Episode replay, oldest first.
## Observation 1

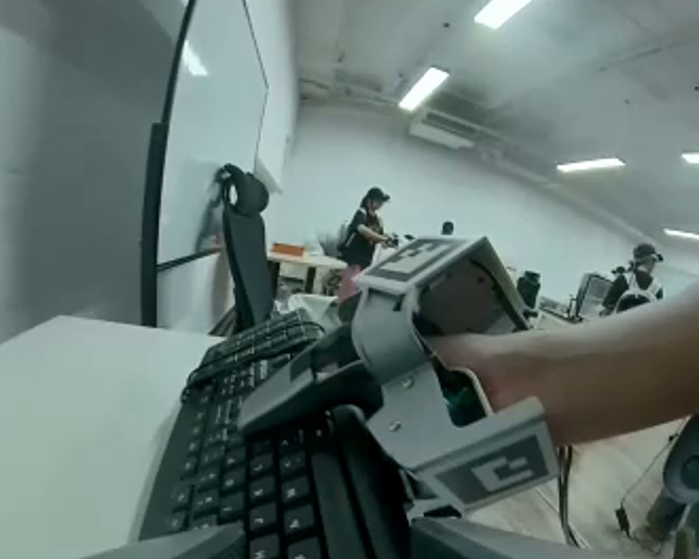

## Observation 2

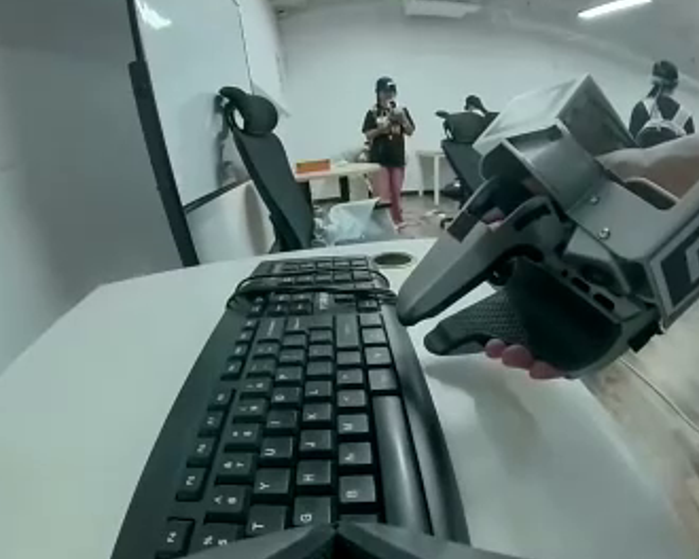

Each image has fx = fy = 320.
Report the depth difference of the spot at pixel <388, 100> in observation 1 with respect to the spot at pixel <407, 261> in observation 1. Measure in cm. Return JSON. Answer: {"result_cm": 464.7}
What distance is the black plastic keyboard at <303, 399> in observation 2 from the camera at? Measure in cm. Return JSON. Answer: {"result_cm": 17.9}
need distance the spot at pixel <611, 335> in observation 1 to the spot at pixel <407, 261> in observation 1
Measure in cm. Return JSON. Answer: {"result_cm": 11.3}
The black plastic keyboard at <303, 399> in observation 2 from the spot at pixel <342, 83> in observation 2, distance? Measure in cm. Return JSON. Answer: {"result_cm": 519.0}
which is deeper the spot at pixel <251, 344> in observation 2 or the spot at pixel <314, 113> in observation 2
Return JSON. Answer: {"result": "spot at pixel <314, 113> in observation 2"}
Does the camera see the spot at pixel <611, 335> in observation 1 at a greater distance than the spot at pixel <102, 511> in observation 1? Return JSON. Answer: {"result": false}
